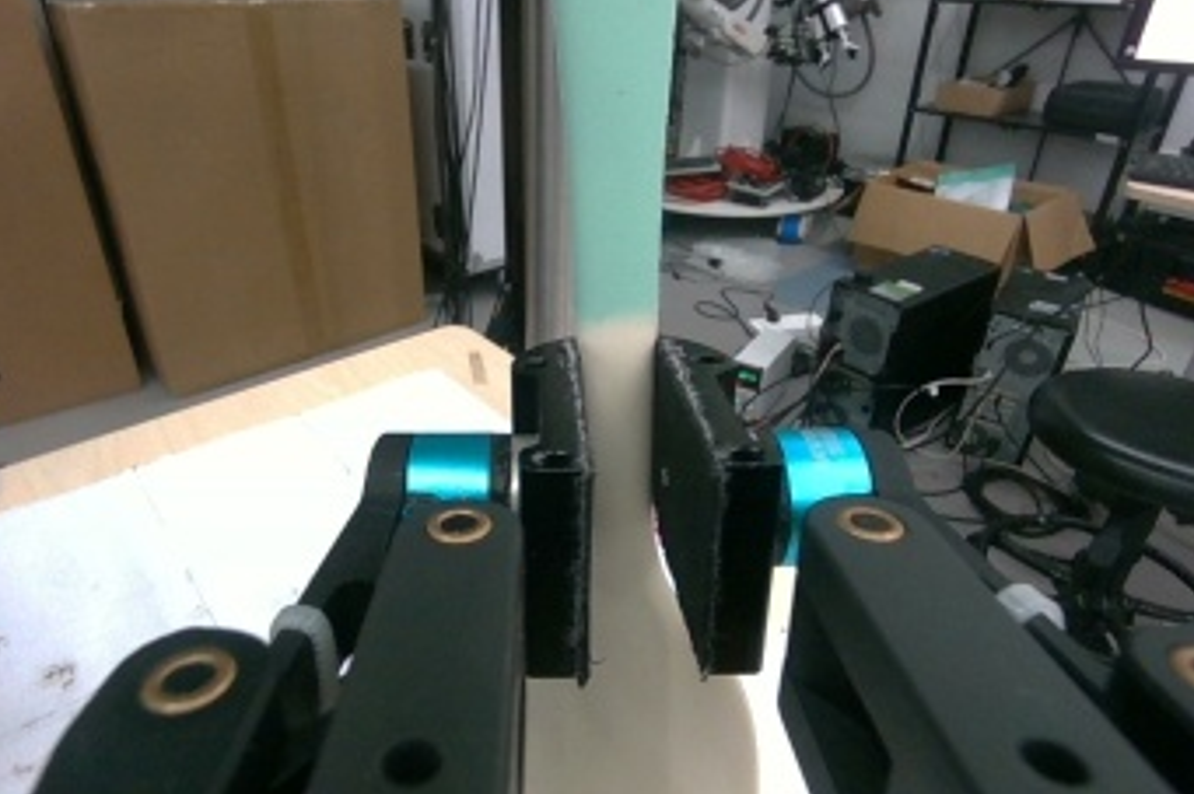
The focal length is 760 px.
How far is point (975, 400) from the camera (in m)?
1.61
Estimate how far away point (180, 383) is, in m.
1.89
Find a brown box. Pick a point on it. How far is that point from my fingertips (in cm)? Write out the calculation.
Where the fingertips would meet: pixel (598, 421), depth ≈ 11.2 cm
Brown box: pixel (243, 103), depth ≈ 174.8 cm
Ahead = object depth - fingertip depth = 174.8 - 11.2 = 163.6 cm
Right of the fingertips ≈ -68.8 cm
Down from the fingertips ≈ -63.9 cm
Straight-line distance = sqrt(ahead^2 + right^2 + down^2) = sqrt(163.6^2 + (-68.8)^2 + (-63.9)^2) = 188.6 cm
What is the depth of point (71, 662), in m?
0.42
